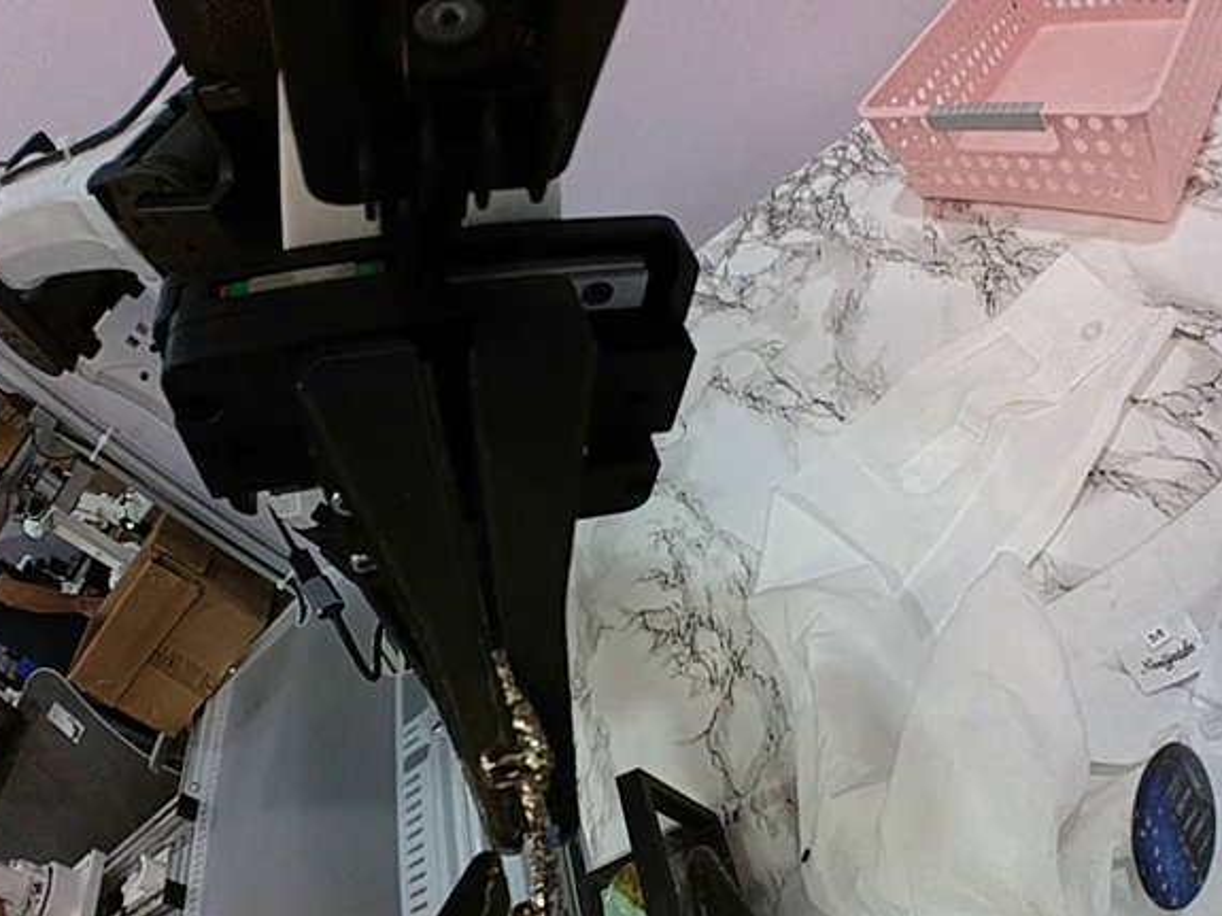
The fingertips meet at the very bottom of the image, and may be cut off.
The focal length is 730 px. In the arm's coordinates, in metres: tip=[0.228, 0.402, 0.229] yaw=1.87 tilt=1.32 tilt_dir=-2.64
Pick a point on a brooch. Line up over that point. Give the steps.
Brooch: pixel (519, 768)
Going straight down, the gripper lands at: (592, 881)
Gap right in the image ≈ 0.002 m
Gap up in the image ≈ 0.011 m
Image right, in the arm's axes = (cos(yaw), sin(yaw)) = (cos(1.87), sin(1.87)) = (-0.295, 0.956)
Image up, in the arm's axes = (-sin(yaw), cos(yaw)) = (-0.956, -0.295)
Move = gap right × image right + gap up × image up = 0.002 × (-0.295, 0.956) + 0.011 × (-0.956, -0.295) = (-0.011, -0.001) m
Target = tip + move = (0.228, 0.402) + (-0.011, -0.001) = (0.217, 0.401) m
Distance to move = √((-0.011)² + (-0.001)²) = 0.011 m
Lined up to begin with (within 0.02 m)? 0.011 < 0.02, so yes
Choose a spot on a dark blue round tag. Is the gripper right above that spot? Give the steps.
Dark blue round tag: pixel (1169, 825)
Going straight down, the gripper lands at: (592, 881)
Gap right in the image ≈ 0.084 m
Gap up in the image ≈ 0.003 m
Image right, in the arm's axes = (cos(yaw), sin(yaw)) = (cos(1.87), sin(1.87)) = (-0.295, 0.956)
Image up, in the arm's axes = (-sin(yaw), cos(yaw)) = (-0.956, -0.295)
Move = gap right × image right + gap up × image up = 0.084 × (-0.295, 0.956) + 0.003 × (-0.956, -0.295) = (-0.028, 0.079) m
Target = tip + move = (0.228, 0.402) + (-0.028, 0.079) = (0.200, 0.481) m
Distance to move = √((-0.028)² + 0.079²) = 0.084 m
Lined up (within 0.02 m)? 0.084 ≥ 0.02, so no
